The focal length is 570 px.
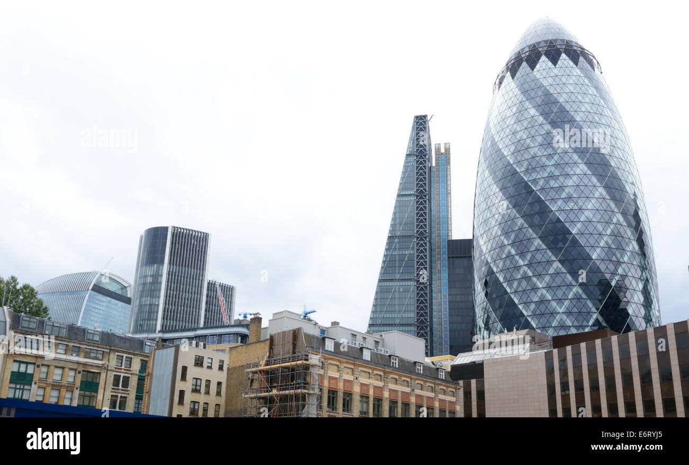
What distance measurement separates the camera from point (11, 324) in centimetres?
5584

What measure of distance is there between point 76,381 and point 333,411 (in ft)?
85.8

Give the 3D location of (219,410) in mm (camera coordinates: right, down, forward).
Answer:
(-14552, 20643, 66125)

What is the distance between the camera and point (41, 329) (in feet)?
188

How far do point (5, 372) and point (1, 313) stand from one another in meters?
6.31

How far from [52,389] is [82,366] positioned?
12.0 ft

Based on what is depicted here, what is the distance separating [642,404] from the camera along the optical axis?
2547 inches

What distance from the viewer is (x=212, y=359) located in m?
67.1

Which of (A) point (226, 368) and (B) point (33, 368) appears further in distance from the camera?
(A) point (226, 368)

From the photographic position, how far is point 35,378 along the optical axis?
54.4 m

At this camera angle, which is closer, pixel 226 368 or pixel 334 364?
pixel 334 364

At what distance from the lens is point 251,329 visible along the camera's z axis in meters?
67.8

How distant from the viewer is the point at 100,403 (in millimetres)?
58781

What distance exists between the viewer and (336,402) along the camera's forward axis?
183ft

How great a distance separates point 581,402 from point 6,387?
2562 inches

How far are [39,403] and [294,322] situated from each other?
97.0ft

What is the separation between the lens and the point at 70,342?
58.2 metres

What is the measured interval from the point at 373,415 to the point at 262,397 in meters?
12.3

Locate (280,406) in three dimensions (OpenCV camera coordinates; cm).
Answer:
(-650, 1773, 5800)

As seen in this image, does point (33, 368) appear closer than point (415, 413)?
Yes
